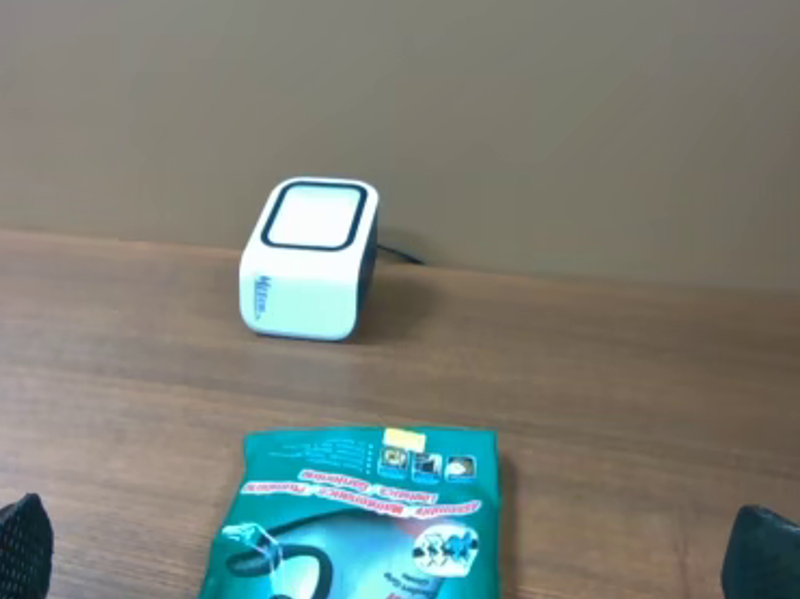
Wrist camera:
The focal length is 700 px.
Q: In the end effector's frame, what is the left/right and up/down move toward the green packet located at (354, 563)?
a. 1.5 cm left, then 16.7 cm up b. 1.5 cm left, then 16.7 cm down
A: b. 1.5 cm left, then 16.7 cm down
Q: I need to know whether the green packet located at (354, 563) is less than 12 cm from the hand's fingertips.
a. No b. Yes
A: a. No
